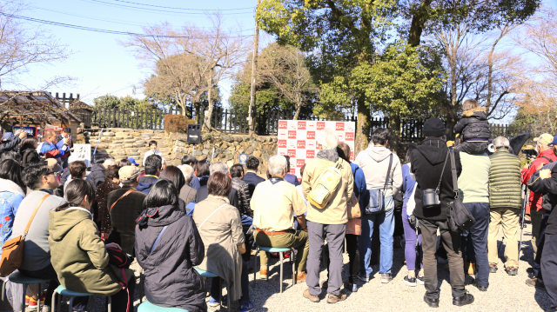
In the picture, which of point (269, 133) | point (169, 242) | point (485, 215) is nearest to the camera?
point (169, 242)

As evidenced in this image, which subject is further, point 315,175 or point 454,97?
point 454,97

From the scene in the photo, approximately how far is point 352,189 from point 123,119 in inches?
507

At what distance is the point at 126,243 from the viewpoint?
3.74m

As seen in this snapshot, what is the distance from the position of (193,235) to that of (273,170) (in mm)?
1609

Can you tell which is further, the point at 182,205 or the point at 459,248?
the point at 459,248

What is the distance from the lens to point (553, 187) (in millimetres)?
3422

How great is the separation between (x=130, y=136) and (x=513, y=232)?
42.7 ft

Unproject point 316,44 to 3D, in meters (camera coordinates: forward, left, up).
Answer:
(12.30, -1.29, 3.79)

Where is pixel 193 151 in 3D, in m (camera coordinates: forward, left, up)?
(12.57, 2.95, 0.15)

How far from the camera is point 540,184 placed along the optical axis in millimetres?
3535

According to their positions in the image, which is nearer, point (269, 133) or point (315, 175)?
point (315, 175)

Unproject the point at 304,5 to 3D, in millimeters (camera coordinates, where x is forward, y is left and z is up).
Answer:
(12031, -854, 5007)

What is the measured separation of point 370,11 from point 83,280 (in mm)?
10659

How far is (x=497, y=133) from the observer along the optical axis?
1825cm

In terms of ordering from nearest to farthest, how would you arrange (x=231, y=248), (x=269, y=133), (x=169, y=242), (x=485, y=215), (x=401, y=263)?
(x=169, y=242), (x=231, y=248), (x=485, y=215), (x=401, y=263), (x=269, y=133)

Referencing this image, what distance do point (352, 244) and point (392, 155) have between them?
3.90ft

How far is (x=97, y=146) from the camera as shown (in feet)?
43.7

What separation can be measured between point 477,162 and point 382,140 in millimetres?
1065

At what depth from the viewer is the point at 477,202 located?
404 cm

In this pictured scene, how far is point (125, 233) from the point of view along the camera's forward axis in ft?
12.3

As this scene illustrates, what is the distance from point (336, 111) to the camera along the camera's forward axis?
51.2 ft

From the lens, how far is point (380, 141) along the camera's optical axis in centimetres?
432
